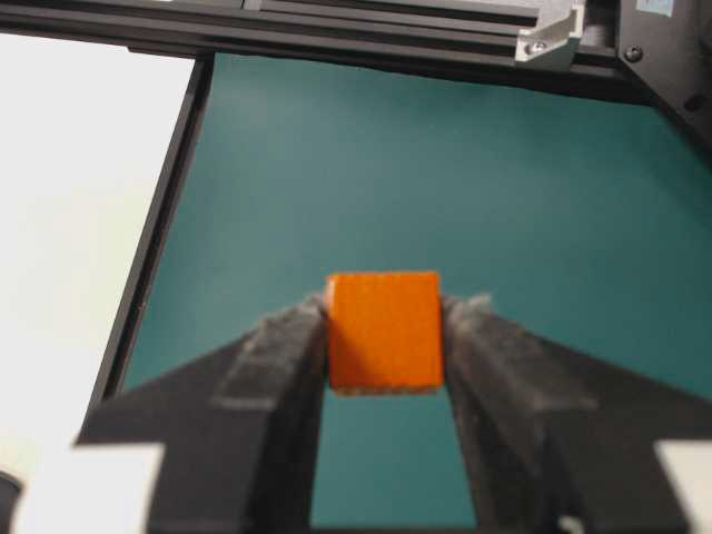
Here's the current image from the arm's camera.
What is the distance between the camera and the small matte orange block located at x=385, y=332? Approx. 13.8 cm.
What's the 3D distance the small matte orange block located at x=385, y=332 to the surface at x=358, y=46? Approx. 27.8 cm.
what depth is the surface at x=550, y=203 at Approx. 35.1 cm.
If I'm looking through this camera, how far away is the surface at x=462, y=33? Approx. 38.0 cm.
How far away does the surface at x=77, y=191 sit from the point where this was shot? Approx. 37.0 cm.
